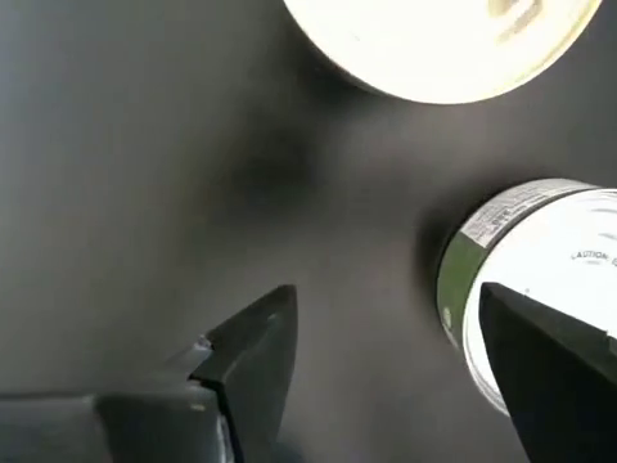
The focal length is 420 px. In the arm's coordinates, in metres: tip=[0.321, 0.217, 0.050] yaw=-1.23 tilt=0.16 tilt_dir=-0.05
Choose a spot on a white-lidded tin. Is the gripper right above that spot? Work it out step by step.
White-lidded tin: pixel (590, 246)
Going straight down, the gripper lands at: (368, 254)
Error right in the picture: about 0.068 m
Error up in the picture: about 0.009 m
Picture right, in the arm's axes = (cos(yaw), sin(yaw)) = (cos(-1.23), sin(-1.23)) = (0.334, -0.942)
Picture up, in the arm's axes = (-sin(yaw), cos(yaw)) = (0.942, 0.334)
Move = error right * picture right + error up * picture up = 0.068 * (0.334, -0.942) + 0.009 * (0.942, 0.334) = (0.031, -0.061) m
Goal = tip + move = (0.321, 0.217) + (0.031, -0.061) = (0.352, 0.156) m
Length of the move = sqrt(0.031^2 + (-0.061)^2) = 0.068 m
Lined up (within 0.02 m)? 0.068 >= 0.02, so no
